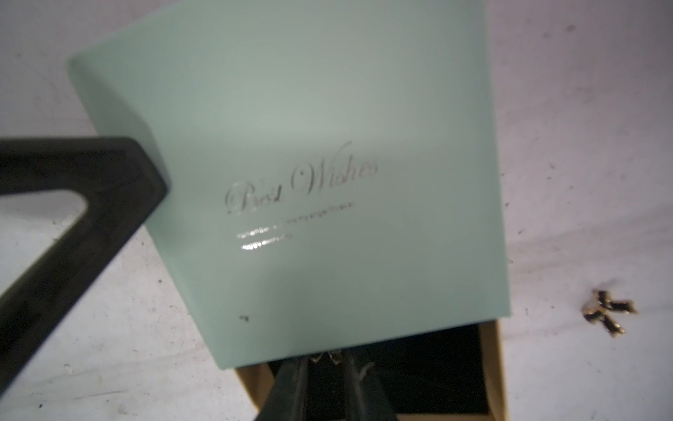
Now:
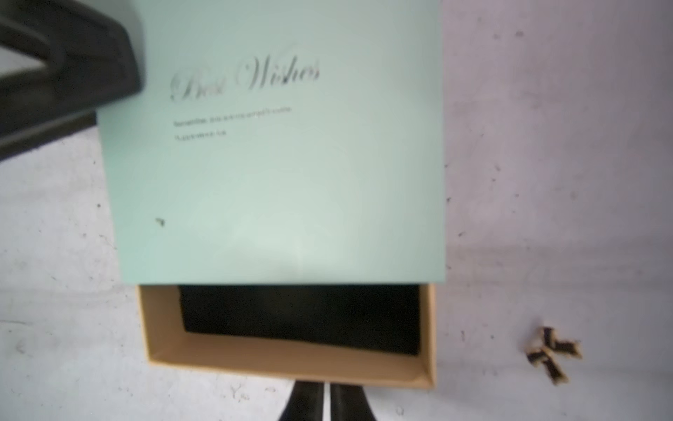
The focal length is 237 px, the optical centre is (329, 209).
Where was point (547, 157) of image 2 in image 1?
[599, 147]
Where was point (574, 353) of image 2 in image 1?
[630, 310]
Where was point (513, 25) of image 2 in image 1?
[563, 19]
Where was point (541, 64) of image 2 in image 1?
[592, 56]
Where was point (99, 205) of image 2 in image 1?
[160, 281]
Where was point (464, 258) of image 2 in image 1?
[525, 251]
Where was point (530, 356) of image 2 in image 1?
[587, 316]
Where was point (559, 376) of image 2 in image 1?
[616, 330]
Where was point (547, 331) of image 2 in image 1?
[601, 293]
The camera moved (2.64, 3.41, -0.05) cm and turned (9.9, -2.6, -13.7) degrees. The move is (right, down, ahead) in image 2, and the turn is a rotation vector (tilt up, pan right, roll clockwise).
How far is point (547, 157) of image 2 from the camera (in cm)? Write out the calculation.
Match in image 1: (599, 147)
Lens distortion: small
With the camera's turn undone = (599, 147) rotated by (-9.9, 2.6, 13.7) degrees = (626, 256)
Shift in y = 256 − 157 = 99 px
Pixels from centre = 256 − 209 = 47 px
Depth = (focal length × move down − pixels from centre × move ahead) / shift = (237 × 3.41 − 47 × (-0.05)) / 99 = (808.17 − (-2.35)) / 99 = 810.52 / 99 = 8.2 cm
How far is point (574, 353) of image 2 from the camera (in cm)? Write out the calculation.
Match in image 1: (630, 310)
Lens distortion: small, but non-square pixels can throw off triangulation
Depth by eye ≈ 7.9 cm
